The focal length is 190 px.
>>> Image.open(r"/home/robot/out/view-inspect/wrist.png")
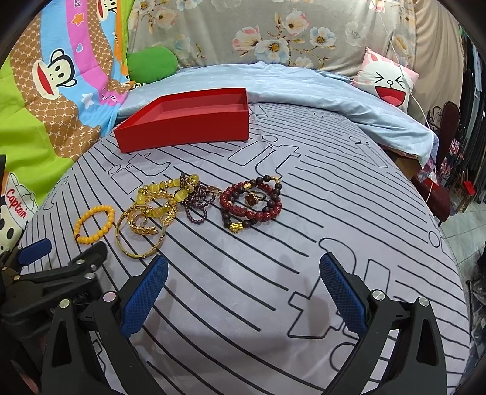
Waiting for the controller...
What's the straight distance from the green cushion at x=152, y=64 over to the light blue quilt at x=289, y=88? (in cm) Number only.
85.9
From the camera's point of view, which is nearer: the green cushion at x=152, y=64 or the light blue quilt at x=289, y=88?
light blue quilt
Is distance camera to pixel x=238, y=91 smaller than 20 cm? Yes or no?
no
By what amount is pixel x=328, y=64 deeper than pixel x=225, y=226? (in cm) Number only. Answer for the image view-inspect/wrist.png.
72.0
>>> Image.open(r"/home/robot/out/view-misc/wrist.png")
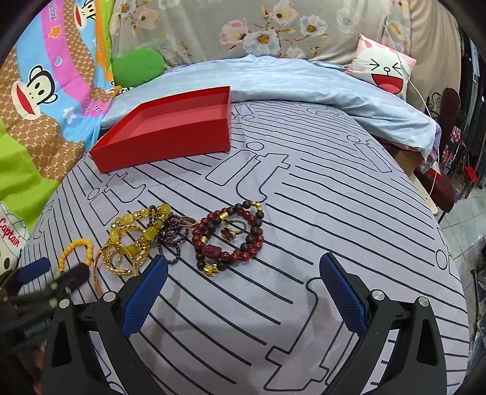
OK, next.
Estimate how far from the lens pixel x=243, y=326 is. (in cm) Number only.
11.4
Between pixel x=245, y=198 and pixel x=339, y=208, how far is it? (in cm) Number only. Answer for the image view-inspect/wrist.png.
10.3
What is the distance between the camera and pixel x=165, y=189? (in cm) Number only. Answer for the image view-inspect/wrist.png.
21.7
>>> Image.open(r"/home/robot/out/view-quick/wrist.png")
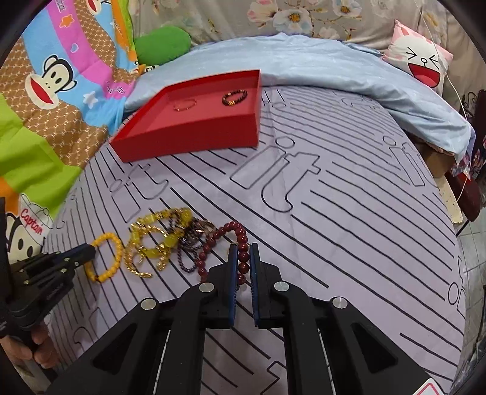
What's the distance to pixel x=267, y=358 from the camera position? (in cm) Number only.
10.7
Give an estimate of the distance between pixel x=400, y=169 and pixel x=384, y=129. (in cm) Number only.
10.2
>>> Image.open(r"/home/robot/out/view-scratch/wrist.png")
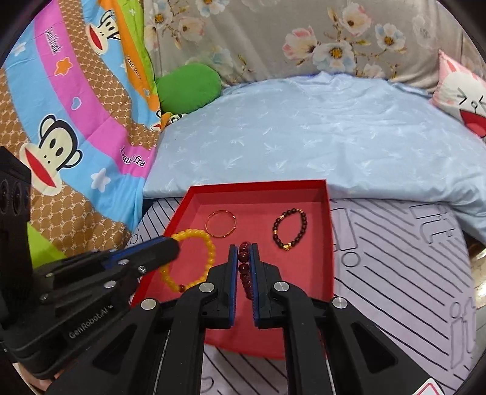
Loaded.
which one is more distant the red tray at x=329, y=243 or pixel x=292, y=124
pixel x=292, y=124
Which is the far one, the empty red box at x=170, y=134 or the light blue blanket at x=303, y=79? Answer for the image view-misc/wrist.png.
light blue blanket
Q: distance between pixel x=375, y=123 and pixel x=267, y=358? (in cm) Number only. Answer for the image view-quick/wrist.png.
36.5
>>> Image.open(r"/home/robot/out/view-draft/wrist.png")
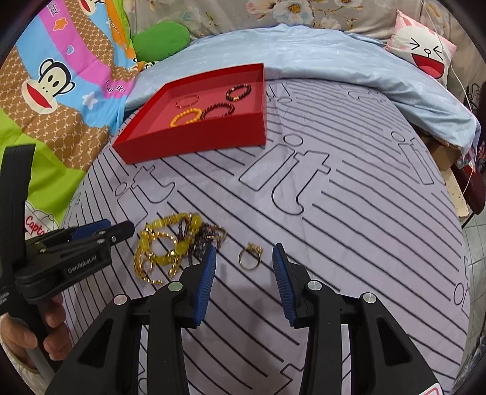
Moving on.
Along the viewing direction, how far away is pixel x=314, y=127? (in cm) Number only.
23.9
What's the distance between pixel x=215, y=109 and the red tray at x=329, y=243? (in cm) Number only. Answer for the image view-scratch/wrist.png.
70.7
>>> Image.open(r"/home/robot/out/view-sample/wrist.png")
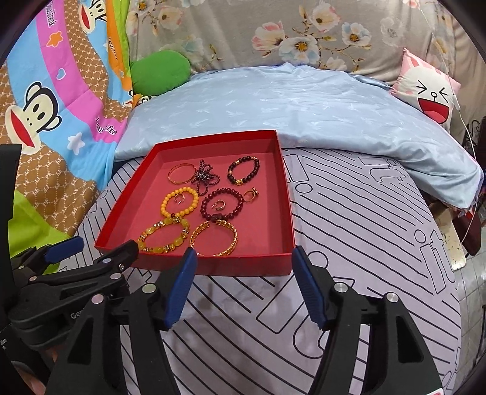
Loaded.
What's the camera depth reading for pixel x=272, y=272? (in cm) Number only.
18.3
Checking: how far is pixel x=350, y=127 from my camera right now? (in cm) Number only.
33.9
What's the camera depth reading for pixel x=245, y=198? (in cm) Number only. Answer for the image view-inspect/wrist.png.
19.3
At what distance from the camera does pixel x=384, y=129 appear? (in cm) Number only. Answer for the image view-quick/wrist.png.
23.8
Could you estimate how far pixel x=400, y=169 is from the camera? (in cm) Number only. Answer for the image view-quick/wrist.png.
18.6
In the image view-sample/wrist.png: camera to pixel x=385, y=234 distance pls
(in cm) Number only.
20.0
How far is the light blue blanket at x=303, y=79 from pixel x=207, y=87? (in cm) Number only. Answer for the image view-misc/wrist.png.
32.8
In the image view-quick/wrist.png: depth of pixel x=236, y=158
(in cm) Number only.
23.5
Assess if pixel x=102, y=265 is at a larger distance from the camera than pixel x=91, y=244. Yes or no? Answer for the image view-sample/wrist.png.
no
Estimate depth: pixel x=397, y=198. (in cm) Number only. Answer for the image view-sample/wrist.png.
23.6
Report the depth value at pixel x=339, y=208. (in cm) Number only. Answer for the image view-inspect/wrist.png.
18.7
